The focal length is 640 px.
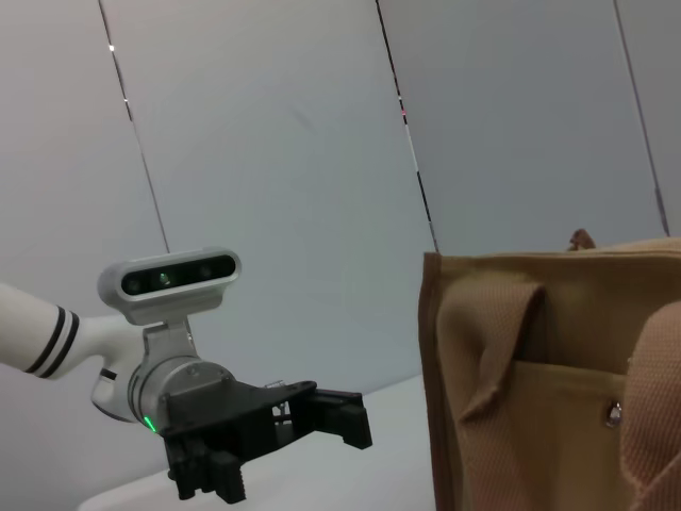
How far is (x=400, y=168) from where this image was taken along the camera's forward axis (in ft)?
3.26

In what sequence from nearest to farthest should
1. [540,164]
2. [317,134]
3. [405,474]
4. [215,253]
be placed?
[215,253]
[405,474]
[540,164]
[317,134]

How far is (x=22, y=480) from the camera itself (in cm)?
80.3

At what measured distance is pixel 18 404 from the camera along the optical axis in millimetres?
805

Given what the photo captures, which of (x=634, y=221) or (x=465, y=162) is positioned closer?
(x=634, y=221)

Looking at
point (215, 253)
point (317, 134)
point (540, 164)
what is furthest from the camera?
point (317, 134)

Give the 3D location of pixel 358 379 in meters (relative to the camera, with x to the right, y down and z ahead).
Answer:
(0.015, 0.182, 0.958)

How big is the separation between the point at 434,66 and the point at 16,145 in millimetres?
563

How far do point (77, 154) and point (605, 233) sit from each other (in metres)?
0.66

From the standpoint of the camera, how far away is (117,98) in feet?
2.81

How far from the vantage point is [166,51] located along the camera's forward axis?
2.884ft

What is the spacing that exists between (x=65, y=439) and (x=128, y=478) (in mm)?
94

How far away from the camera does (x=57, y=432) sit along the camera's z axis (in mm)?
819

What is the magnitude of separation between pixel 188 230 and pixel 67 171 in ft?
0.55

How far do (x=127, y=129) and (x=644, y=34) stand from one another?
62.5cm

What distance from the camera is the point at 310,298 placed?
3.077 ft

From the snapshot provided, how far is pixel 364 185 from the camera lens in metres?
0.97

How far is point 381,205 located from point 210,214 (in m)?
0.26

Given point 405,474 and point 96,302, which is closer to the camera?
point 405,474

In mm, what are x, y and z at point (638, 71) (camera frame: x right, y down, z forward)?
(295, -188, 659)

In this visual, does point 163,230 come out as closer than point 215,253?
No

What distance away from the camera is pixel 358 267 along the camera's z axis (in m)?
0.97

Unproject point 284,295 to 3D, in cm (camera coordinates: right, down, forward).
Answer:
(-9.1, 5.5, 92.4)
